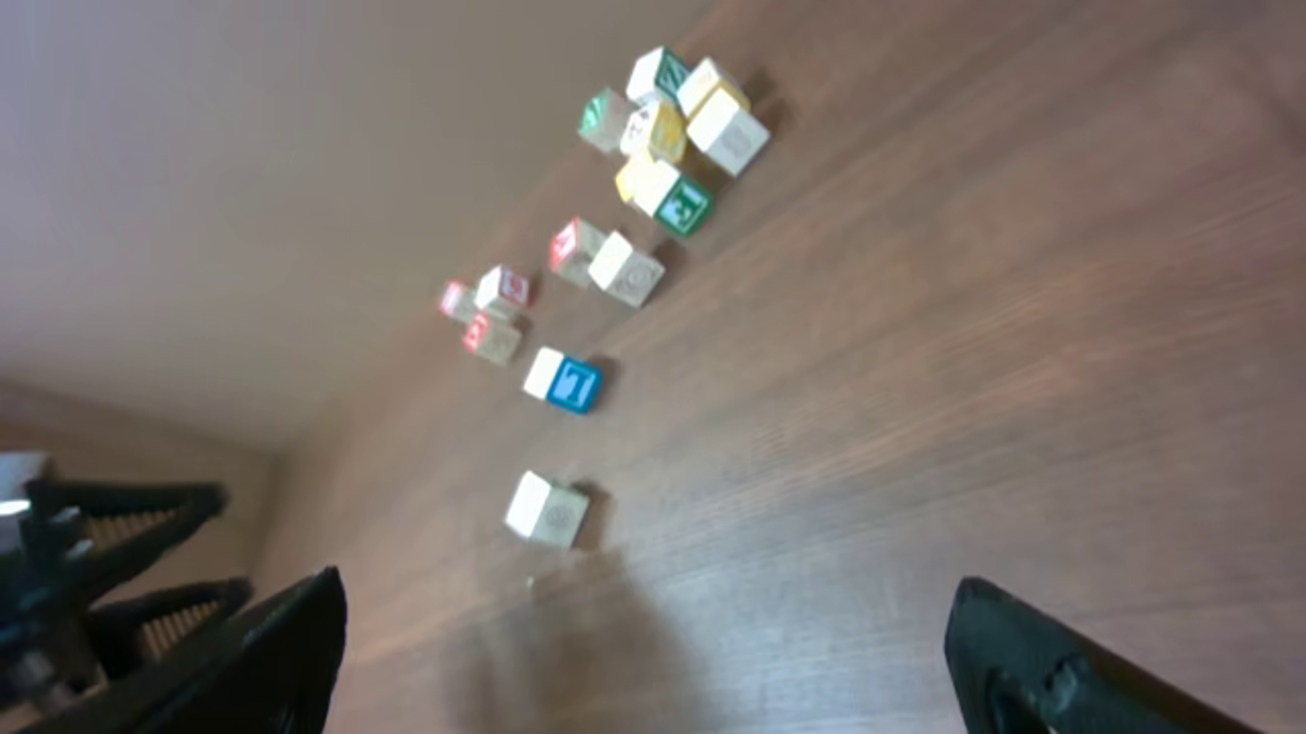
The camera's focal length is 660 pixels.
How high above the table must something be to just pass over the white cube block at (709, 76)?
3.1 centimetres

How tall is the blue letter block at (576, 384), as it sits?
2.6 centimetres

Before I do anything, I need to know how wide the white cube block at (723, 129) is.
4.1 centimetres

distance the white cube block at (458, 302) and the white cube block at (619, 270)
24.2 centimetres

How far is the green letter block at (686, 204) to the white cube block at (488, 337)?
20.1 centimetres

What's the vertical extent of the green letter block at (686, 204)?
2.4 centimetres

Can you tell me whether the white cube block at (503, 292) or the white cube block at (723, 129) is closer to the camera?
The white cube block at (723, 129)

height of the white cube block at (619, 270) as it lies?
3.1 centimetres

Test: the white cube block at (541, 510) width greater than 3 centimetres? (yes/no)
Yes

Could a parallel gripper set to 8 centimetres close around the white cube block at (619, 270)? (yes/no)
Yes

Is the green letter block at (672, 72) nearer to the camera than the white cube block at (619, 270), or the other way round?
The white cube block

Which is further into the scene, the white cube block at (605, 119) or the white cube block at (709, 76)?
The white cube block at (605, 119)

